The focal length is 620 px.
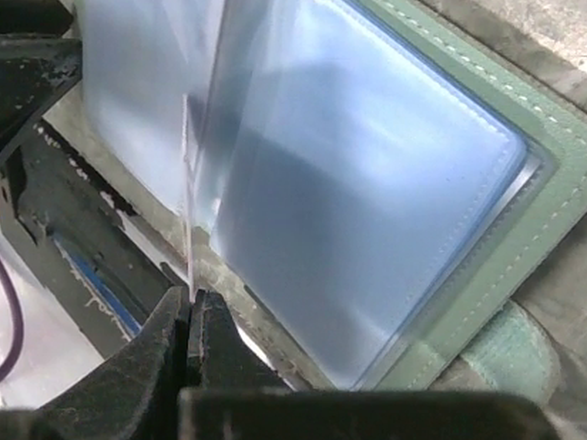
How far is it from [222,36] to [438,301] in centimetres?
7.8

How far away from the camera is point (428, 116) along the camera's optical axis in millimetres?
117

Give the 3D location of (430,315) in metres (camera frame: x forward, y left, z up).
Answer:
(0.136, -0.029, -0.020)

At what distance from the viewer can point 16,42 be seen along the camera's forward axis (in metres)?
0.185

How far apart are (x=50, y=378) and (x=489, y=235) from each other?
1.404 feet

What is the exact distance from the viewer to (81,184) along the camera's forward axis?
27.6 centimetres

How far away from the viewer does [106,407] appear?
0.244 ft

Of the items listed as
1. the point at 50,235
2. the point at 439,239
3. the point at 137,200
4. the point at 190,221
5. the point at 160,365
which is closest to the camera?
the point at 160,365

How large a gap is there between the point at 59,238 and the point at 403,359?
22.7 centimetres

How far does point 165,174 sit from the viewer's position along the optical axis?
190mm

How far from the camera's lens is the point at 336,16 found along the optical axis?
12.3 centimetres

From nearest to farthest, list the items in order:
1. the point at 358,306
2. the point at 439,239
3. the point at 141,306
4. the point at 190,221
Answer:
the point at 439,239 → the point at 358,306 → the point at 190,221 → the point at 141,306

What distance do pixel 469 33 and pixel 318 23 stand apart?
0.029m

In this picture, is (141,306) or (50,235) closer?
(141,306)

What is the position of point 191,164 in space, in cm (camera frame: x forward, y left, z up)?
(17.7, 3.0, 1.6)

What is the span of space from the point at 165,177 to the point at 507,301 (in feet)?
0.354

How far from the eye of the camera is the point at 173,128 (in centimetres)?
17.6

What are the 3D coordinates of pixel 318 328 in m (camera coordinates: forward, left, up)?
(0.164, -0.006, -0.028)

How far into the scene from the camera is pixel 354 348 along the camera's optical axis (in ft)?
0.514

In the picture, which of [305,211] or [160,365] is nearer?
[160,365]

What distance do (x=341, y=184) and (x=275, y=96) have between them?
0.083 feet

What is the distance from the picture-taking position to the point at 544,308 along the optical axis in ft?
0.409

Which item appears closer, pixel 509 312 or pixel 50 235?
pixel 509 312
